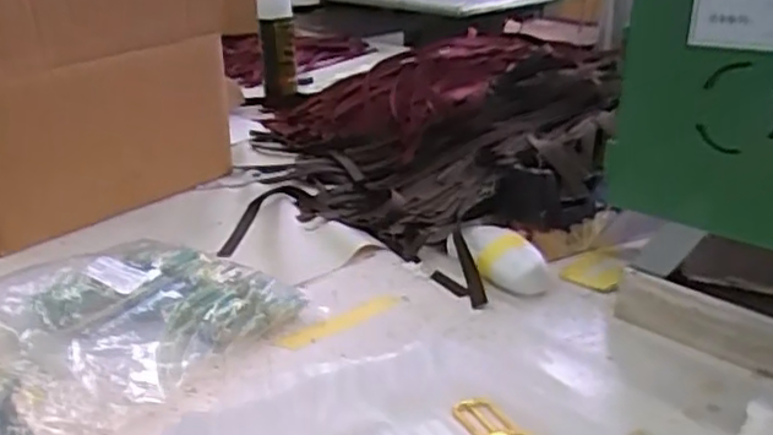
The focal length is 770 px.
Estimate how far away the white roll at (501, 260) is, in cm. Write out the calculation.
Opposite edges: (466, 227), (544, 293)
Actual size: about 10.3 cm
Size in the image = sqrt((544 - 466)^2 + (293 - 227)^2) = 102 px
Depth = focal length * actual size / size in the image = 770 * 10.3 / 102 = 77.8 cm
